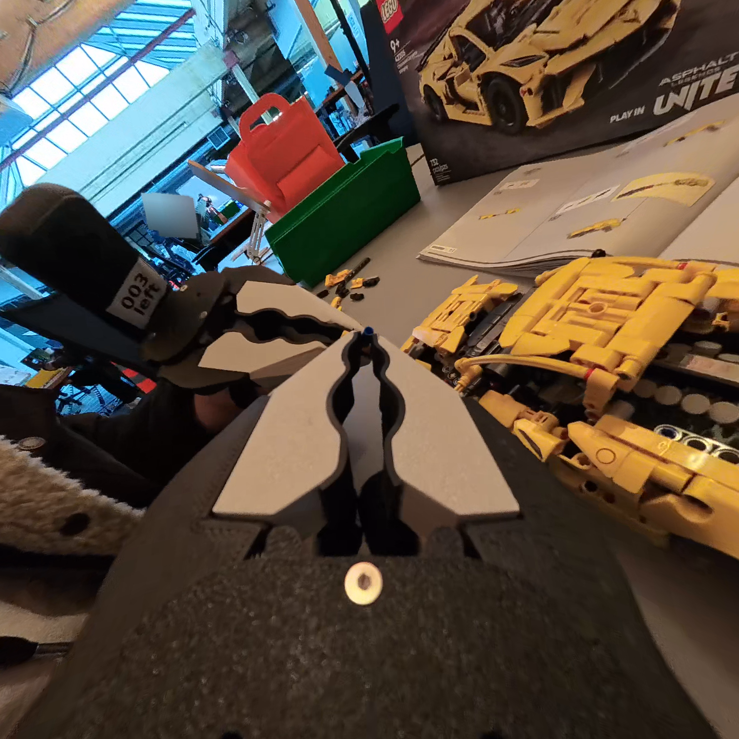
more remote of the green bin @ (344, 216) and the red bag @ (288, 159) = red bag
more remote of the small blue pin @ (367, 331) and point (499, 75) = point (499, 75)
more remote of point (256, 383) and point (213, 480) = point (256, 383)
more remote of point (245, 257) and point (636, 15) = point (245, 257)
